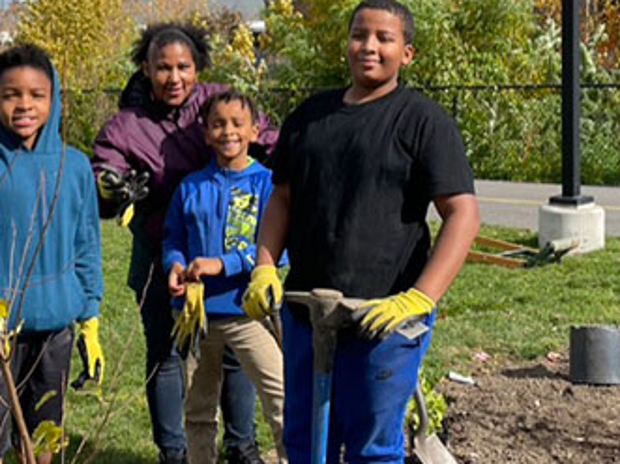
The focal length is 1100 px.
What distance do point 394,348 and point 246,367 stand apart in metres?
0.95

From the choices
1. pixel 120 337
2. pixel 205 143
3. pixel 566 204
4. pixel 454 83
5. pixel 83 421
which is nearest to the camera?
pixel 205 143

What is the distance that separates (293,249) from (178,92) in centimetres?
102

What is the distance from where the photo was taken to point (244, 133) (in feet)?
12.4

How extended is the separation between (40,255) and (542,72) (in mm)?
14421

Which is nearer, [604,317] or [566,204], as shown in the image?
[604,317]

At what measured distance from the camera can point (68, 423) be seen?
517 centimetres

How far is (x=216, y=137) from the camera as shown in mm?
3780

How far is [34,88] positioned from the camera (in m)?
3.20

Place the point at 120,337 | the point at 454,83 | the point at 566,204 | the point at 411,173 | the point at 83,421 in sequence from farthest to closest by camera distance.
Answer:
the point at 454,83 → the point at 566,204 → the point at 120,337 → the point at 83,421 → the point at 411,173

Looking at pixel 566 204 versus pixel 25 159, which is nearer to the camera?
pixel 25 159

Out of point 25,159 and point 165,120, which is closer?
point 25,159

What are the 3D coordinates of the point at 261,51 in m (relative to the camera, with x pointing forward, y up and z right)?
(23.43, 3.91, -1.05)

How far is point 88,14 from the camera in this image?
836 inches

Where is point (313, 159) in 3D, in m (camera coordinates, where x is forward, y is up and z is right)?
(3.11, 0.21, 0.01)

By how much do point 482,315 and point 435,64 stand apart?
34.6ft

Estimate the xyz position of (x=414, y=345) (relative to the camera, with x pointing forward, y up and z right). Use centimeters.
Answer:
(308, -31, 29)

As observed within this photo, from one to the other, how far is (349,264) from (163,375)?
4.06 feet

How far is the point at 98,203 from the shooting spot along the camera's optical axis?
368 centimetres

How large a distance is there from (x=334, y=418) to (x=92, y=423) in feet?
6.95

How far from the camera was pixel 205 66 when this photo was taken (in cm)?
412

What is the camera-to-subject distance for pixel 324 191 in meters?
3.09

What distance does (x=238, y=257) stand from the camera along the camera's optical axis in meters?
3.73
